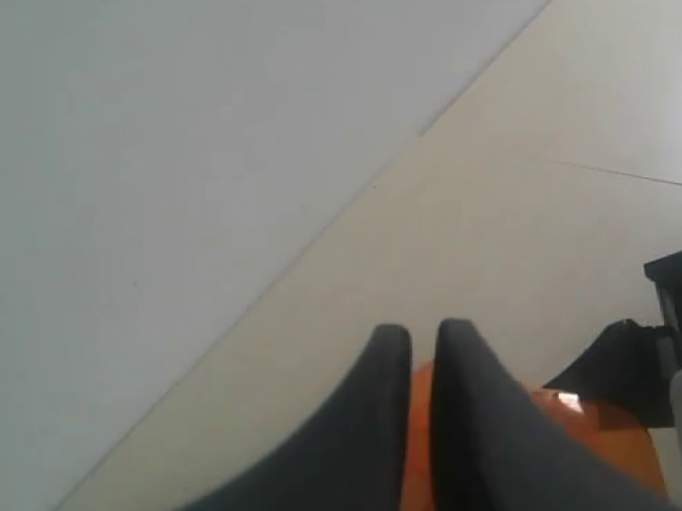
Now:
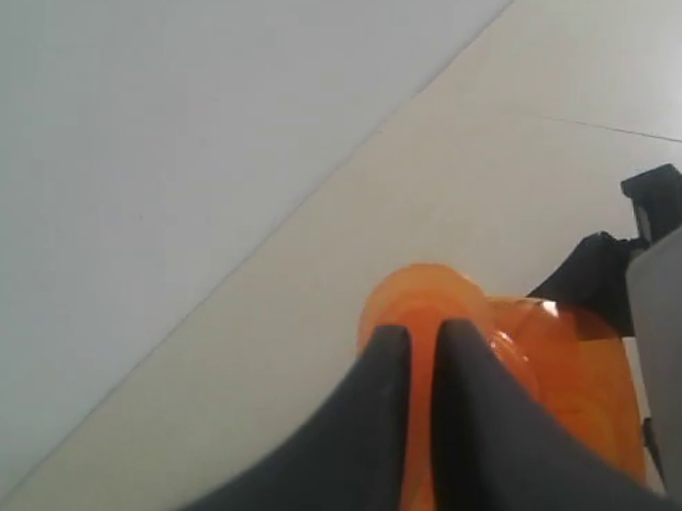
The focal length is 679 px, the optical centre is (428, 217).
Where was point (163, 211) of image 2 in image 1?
[171, 271]
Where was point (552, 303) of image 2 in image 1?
[574, 397]
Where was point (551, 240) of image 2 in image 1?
[560, 290]
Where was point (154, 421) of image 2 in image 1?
[162, 488]
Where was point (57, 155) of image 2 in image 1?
[67, 226]
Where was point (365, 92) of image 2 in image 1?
[370, 138]
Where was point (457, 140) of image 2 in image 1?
[461, 185]
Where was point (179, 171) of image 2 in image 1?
[187, 230]
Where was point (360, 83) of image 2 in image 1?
[364, 131]
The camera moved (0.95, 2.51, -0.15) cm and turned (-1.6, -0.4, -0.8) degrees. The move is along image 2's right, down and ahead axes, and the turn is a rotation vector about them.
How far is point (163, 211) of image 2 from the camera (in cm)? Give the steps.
Same point in image 1: (171, 271)
Lens distortion: small
Without the rotation = (171, 271) rotated by (1.6, 0.4, 0.8) degrees = (176, 248)
Parallax in y = 248 - 211 = 37 px
Pixels from centre = 248 - 217 = 31 px
Depth = (focal length * move down - pixels from centre * move ahead) / parallax = (679 * 2.51 - 31 * (-0.15)) / 37 = (1704.29 - (-4.65)) / 37 = 1708.94 / 37 = 46.2 cm
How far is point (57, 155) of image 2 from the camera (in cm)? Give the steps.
Same point in image 1: (67, 226)
Lens distortion: small
Without the rotation = (67, 226) rotated by (1.6, 0.4, 0.8) degrees = (73, 202)
Parallax in y = 202 - 155 = 47 px
Pixels from centre = 202 - 217 = -15 px
Depth = (focal length * move down - pixels from centre * move ahead) / parallax = (679 * 2.51 - (-15) * (-0.15)) / 47 = (1704.29 - 2.25) / 47 = 1702.04 / 47 = 36.2 cm
